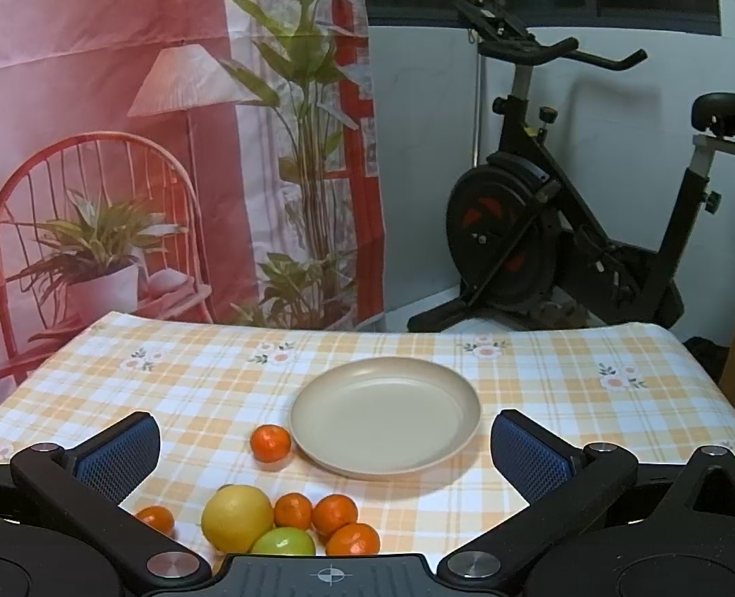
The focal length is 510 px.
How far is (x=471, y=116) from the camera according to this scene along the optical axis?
1.766 meters

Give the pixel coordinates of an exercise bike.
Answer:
[568, 228]

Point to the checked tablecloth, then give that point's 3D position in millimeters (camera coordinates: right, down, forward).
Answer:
[212,385], at (-192, 109, 609)

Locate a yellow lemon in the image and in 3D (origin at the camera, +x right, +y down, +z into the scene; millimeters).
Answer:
(237, 517), at (-98, 171, 363)

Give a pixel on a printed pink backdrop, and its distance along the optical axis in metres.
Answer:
(41,91), 0.646 metres

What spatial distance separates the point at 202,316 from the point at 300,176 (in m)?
0.371

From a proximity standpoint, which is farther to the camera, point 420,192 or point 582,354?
point 420,192

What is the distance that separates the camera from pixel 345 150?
1162mm

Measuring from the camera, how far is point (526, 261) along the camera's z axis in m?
1.503

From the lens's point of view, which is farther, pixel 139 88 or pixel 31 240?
pixel 139 88

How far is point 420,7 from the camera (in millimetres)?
1698

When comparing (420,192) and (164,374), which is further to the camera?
(420,192)

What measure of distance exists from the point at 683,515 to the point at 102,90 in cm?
90.7

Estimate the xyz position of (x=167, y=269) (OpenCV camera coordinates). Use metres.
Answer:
(-0.379, -0.055, 0.918)

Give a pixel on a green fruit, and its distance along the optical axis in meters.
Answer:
(284,541), 0.348 meters

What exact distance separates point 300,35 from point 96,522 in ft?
3.592

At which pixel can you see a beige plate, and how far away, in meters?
(387, 417), 0.534 meters

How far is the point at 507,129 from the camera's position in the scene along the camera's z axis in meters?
1.417

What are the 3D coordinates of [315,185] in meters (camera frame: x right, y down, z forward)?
(-0.116, -0.252, 1.124)

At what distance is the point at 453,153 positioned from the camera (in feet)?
5.815

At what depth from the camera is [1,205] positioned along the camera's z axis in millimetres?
650

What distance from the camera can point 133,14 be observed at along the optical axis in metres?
0.715

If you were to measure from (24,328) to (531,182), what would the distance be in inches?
51.35
